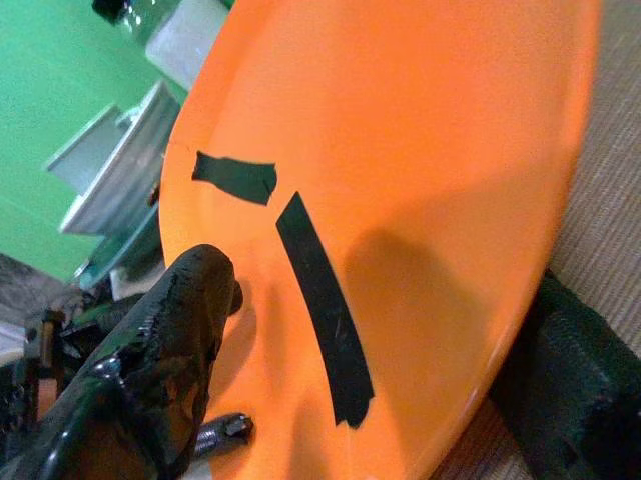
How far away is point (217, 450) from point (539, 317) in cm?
11.5

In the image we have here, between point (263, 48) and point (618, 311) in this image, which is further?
point (263, 48)

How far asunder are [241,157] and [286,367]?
110 millimetres

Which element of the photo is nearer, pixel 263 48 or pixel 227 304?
pixel 227 304

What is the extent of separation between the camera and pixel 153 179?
31.9cm

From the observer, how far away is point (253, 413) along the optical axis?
0.446ft

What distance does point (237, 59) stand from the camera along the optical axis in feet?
0.71

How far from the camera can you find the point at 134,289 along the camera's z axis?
0.31m

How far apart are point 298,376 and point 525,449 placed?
6.9cm

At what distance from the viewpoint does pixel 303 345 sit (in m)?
0.12

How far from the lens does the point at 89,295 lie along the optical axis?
0.33 metres

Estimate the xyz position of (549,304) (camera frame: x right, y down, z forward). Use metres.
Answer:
(0.038, 0.011, 0.067)

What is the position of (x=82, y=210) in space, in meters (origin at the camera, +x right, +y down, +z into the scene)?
(-0.177, -0.020, 0.300)

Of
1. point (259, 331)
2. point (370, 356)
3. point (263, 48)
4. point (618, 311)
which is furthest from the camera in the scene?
point (263, 48)

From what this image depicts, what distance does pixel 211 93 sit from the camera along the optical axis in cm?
22.7

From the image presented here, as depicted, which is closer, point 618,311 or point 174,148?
point 618,311

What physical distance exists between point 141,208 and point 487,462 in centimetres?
31.6

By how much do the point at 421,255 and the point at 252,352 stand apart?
86mm

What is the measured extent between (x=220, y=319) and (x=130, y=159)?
256mm

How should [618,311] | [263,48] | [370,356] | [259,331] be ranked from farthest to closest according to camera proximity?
[263,48], [259,331], [370,356], [618,311]

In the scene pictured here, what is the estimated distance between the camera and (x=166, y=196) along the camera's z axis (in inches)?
9.48

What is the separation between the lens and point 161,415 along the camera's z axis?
60mm

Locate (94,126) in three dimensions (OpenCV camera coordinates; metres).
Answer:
(-0.179, -0.087, 0.319)
